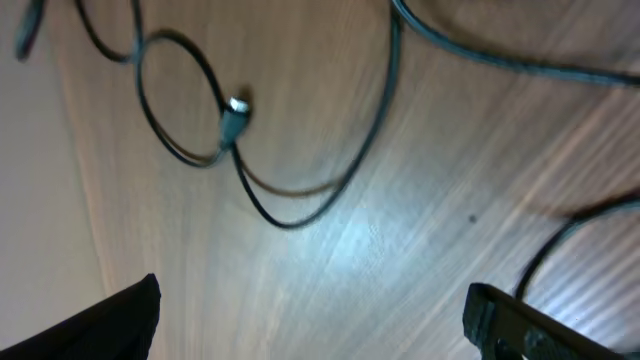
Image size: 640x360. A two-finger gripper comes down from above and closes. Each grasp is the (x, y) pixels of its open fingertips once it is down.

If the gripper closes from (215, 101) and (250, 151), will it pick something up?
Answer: Yes

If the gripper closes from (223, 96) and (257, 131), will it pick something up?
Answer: Yes

